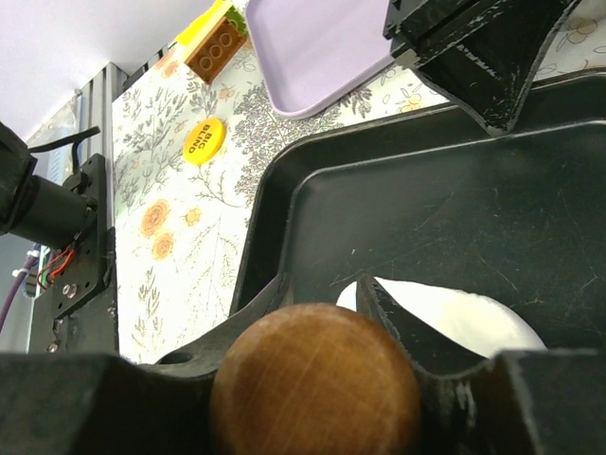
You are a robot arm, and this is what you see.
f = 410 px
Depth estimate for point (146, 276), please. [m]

About 0.368 m from the camera.

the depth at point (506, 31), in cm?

I'd estimate 17.2 cm.

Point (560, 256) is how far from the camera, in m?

I'd estimate 0.192 m.

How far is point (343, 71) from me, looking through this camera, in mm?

About 332 mm.

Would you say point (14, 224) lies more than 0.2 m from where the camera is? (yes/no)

yes

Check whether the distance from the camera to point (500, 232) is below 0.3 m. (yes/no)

yes

